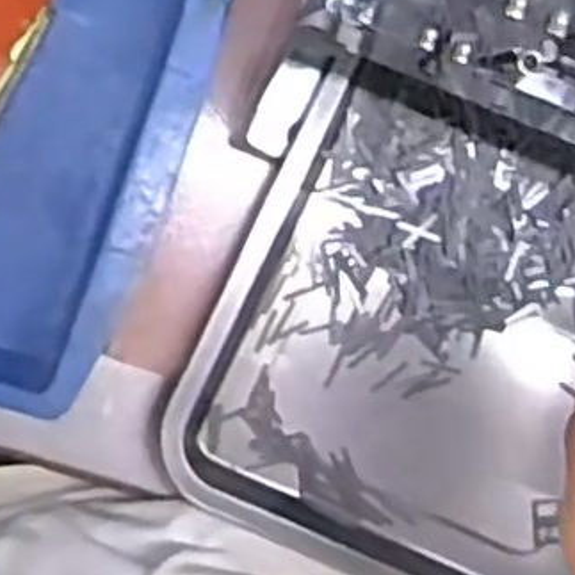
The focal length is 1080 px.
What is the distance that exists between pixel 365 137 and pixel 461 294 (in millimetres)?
95

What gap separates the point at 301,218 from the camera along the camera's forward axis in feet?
1.833

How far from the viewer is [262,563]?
21.86 inches

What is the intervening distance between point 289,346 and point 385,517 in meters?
0.101

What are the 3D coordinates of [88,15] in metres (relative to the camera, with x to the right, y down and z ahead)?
(-0.102, -0.138, 0.538)

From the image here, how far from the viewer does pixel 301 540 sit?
563mm

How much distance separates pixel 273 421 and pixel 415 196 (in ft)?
0.447

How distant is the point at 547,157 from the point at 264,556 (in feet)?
0.821

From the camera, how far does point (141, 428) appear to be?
1.825 feet

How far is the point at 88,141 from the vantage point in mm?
537

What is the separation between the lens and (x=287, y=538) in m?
0.560

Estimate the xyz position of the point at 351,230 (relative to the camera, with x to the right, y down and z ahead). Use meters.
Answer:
(0.033, -0.030, 0.559)

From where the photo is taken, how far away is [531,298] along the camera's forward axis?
0.581 m

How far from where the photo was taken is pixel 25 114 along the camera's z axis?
1.750ft

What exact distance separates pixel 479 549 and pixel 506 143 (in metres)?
0.210

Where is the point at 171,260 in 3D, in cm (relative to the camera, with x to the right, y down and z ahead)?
(-6.0, -1.4, 55.9)

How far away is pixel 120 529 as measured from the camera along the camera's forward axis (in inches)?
21.26

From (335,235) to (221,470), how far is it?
0.132 meters
